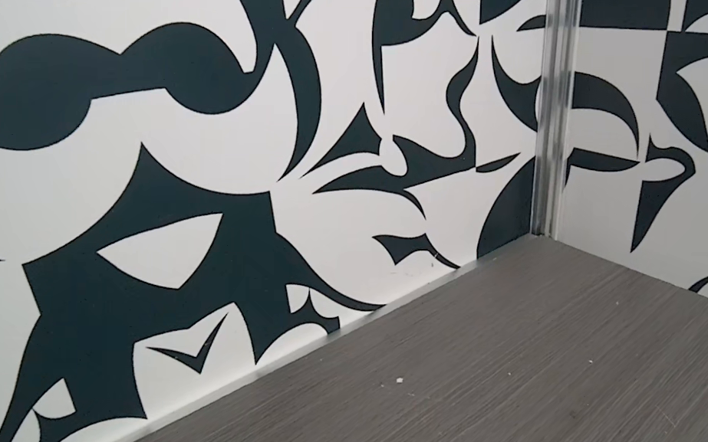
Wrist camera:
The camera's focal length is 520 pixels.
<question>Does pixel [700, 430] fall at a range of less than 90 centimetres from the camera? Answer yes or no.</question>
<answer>yes</answer>
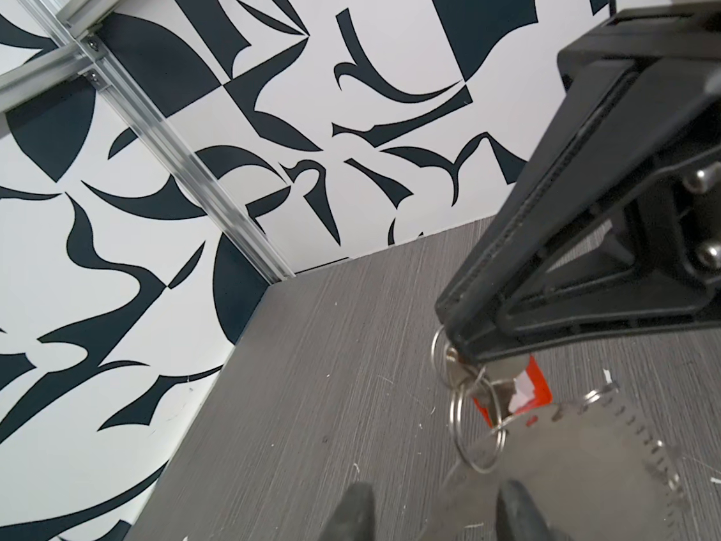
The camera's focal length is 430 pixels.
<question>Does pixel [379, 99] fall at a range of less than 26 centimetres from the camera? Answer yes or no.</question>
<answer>no</answer>
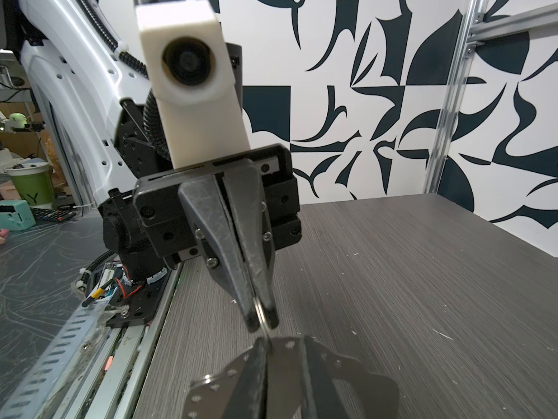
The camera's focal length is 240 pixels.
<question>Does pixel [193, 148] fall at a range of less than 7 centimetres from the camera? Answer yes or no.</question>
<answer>no</answer>
